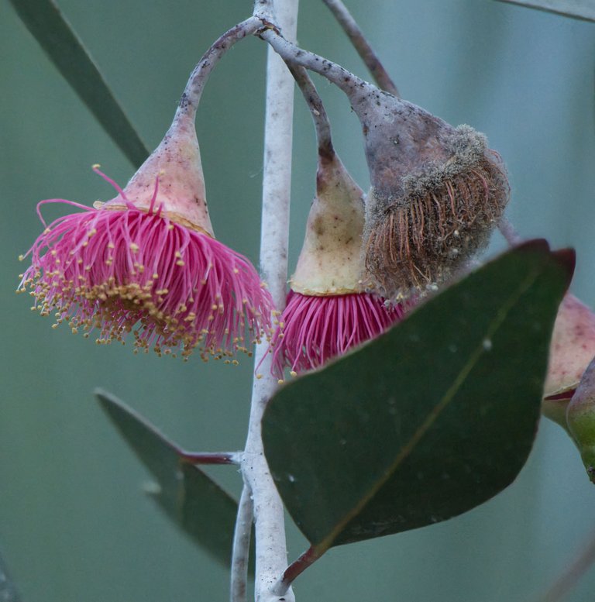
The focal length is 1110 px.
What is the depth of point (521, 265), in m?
0.114
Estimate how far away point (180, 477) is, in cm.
21.3
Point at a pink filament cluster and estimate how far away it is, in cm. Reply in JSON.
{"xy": [147, 283], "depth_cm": 16.6}
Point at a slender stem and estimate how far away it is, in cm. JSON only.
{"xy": [211, 63], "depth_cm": 16.6}
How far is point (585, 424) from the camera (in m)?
0.149
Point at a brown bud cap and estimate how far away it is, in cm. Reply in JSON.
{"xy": [424, 192], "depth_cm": 16.3}
